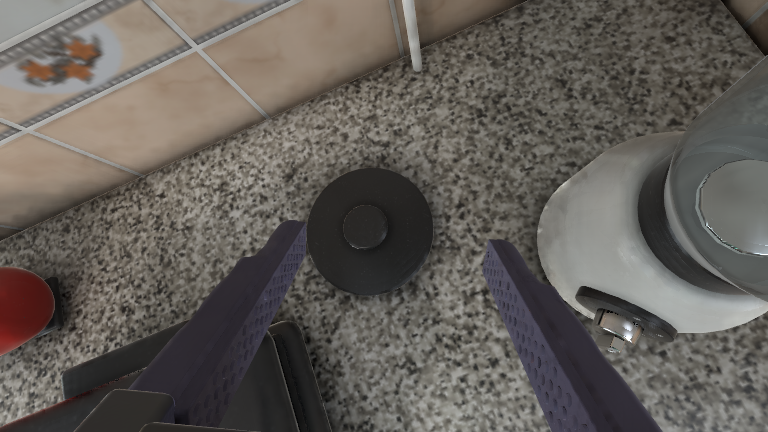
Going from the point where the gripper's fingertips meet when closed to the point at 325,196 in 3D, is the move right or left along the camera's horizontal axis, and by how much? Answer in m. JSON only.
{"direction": "left", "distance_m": 0.074}

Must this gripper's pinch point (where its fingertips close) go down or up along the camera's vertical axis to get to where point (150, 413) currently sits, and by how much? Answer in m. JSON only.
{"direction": "down", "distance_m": 0.021}

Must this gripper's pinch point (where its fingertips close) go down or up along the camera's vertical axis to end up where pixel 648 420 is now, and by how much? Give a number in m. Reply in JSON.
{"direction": "down", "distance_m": 0.029}

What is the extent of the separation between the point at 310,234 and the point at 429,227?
0.137 meters

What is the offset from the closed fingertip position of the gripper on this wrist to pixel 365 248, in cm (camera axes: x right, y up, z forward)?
(-2.5, -2.1, 23.3)

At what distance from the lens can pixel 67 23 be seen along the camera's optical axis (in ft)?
0.986

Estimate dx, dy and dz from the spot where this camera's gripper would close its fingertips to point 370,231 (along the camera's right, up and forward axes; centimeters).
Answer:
(-2.0, -0.3, 23.4)

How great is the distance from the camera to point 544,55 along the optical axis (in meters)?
0.450

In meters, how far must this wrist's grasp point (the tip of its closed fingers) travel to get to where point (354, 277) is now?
0.249

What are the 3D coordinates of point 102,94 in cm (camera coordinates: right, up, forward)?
(-28.6, 12.4, 37.8)

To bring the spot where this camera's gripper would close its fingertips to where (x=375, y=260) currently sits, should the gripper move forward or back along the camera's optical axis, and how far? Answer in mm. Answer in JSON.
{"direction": "forward", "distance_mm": 240}

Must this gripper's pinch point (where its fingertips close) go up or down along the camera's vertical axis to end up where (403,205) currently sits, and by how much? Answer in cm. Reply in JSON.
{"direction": "up", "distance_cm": 2.6}

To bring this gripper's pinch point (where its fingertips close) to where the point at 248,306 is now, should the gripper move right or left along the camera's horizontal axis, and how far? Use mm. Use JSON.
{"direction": "left", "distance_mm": 43}

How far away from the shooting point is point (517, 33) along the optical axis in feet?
1.517

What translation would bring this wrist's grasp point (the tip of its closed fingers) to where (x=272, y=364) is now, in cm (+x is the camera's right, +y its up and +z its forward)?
(-10.3, -11.6, 15.7)

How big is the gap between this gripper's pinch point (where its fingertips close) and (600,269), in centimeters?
19.5

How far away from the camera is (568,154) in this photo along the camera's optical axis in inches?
16.54

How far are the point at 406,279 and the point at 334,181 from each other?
14.2cm

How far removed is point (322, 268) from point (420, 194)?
0.452 ft

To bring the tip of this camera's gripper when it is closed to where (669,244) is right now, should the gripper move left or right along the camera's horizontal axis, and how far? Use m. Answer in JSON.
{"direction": "right", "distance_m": 0.170}
